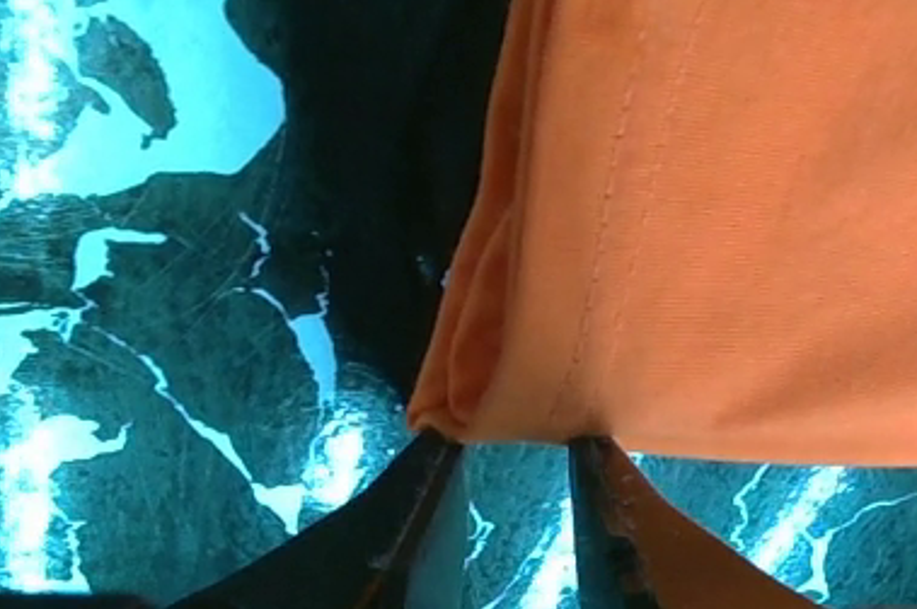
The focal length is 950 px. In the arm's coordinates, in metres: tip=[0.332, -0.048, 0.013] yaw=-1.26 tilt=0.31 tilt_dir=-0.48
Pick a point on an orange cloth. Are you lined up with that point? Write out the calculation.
Orange cloth: pixel (891, 138)
Where the gripper would land: (514, 445)
Offset right in the picture ≈ 0.051 m
Offset up in the picture ≈ 0.050 m
Picture right, in the arm's axes = (cos(yaw), sin(yaw)) = (cos(-1.26), sin(-1.26)) = (0.306, -0.952)
Picture up, in the arm's axes = (-sin(yaw), cos(yaw)) = (0.952, 0.306)
Move = offset right × picture right + offset up × picture up = 0.051 × (0.306, -0.952) + 0.050 × (0.952, 0.306) = (0.063, -0.033) m
Target = tip + move = (0.332, -0.048) + (0.063, -0.033) = (0.395, -0.081) m
Distance to move = √(0.063² + (-0.033)²) = 0.071 m
Lined up (within 0.02 m)? 0.071 ≥ 0.02, so no
